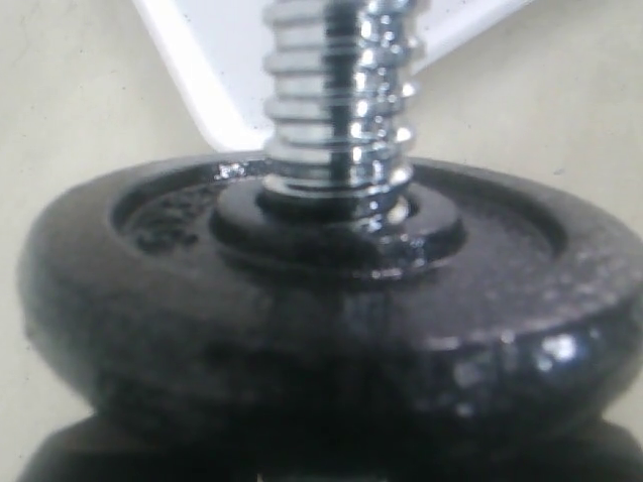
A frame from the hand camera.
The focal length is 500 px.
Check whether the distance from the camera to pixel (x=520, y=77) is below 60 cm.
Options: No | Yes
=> Yes
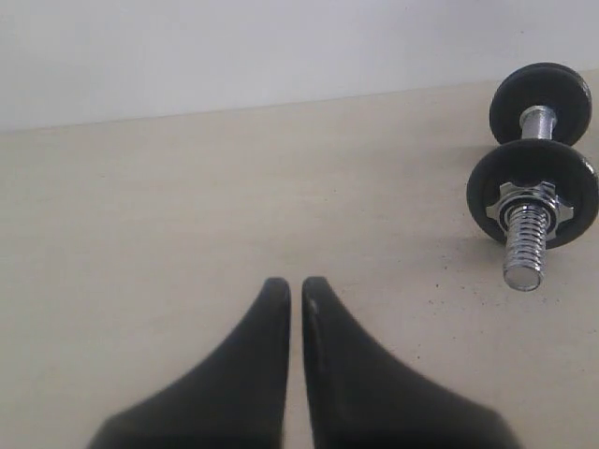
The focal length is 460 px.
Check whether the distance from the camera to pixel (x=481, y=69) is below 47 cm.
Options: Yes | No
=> No
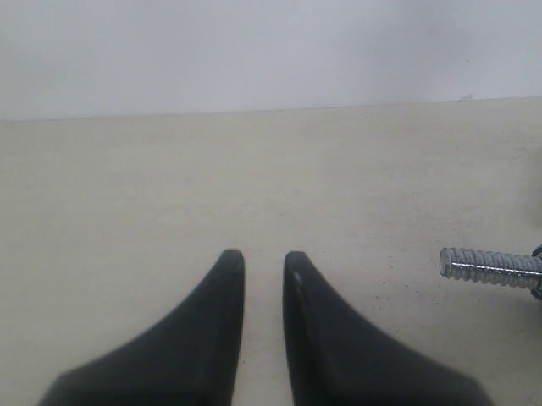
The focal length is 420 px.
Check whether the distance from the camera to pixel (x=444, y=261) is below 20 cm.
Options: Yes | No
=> No
